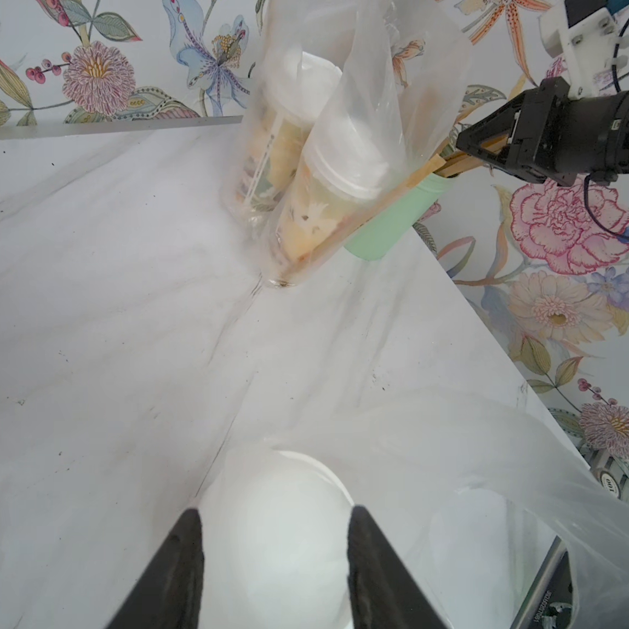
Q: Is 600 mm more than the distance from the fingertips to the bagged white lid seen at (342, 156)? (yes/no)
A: Yes.
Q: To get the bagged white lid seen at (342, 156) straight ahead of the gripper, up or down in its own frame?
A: Up.
